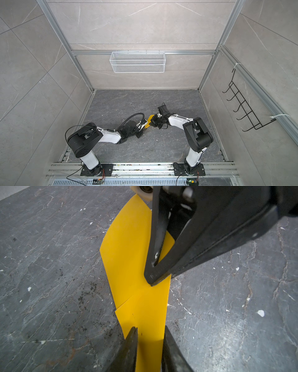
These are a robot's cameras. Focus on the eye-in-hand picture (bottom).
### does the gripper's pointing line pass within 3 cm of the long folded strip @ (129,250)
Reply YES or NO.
NO.

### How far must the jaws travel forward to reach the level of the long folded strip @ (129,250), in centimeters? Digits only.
6.1

